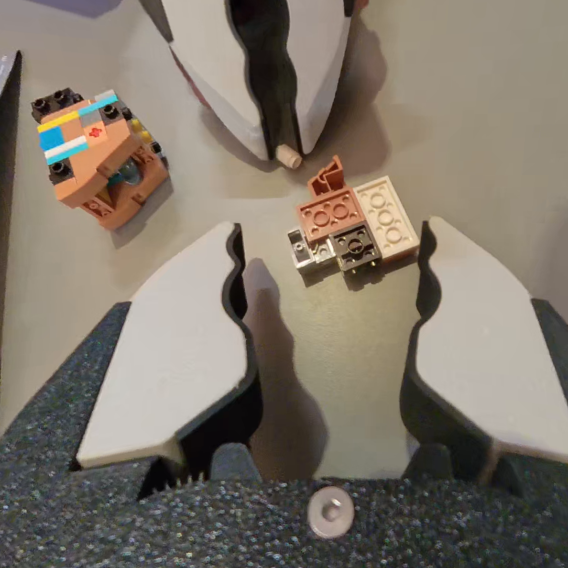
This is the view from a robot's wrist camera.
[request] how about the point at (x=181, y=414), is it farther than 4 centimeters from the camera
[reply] Yes.
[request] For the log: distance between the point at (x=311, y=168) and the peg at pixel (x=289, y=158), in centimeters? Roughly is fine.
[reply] Roughly 1 centimeter.
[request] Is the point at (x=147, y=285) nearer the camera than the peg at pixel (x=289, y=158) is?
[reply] Yes.
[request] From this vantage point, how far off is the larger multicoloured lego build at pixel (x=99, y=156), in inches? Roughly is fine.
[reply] Roughly 6 inches.
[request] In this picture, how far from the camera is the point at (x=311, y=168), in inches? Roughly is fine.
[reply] Roughly 7 inches.
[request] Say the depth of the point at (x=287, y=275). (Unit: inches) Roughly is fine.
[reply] Roughly 6 inches.
